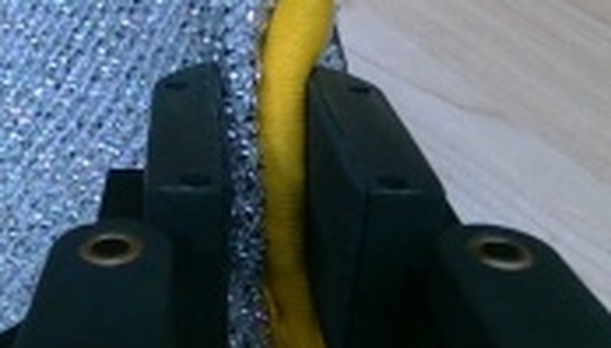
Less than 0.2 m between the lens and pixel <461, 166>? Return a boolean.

False

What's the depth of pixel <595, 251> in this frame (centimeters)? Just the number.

25.2

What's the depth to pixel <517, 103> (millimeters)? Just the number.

267

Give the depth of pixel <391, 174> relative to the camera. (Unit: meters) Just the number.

0.079

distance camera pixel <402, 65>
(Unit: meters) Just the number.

0.267

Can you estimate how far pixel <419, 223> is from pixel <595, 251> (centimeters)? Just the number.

19.2

